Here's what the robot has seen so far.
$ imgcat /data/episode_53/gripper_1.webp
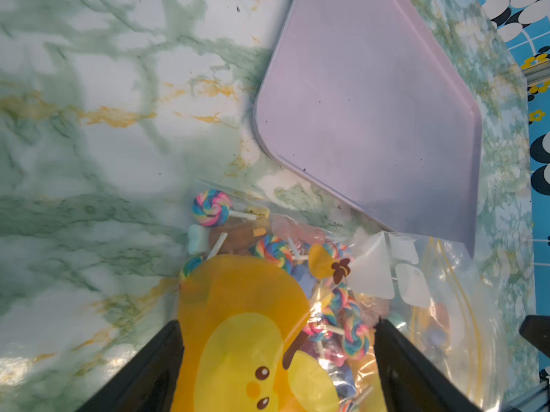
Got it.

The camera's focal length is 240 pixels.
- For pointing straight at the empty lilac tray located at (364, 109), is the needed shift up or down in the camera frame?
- up
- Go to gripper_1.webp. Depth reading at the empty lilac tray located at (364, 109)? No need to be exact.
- 0.26 m
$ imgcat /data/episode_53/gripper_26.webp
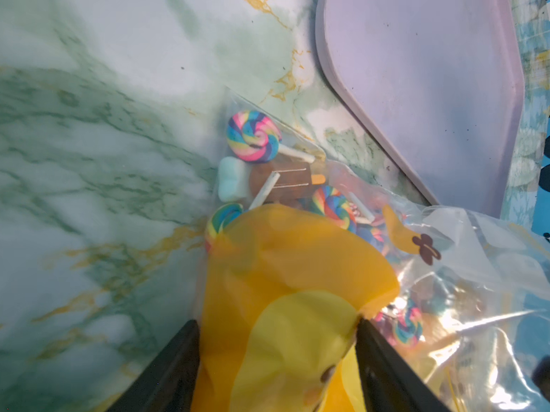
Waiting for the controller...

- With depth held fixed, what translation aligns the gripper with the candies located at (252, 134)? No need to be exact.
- left: 0.01 m / up: 0.06 m
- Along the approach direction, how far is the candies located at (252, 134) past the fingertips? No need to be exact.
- 0.05 m
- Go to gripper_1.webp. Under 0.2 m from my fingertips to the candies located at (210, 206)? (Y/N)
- Y
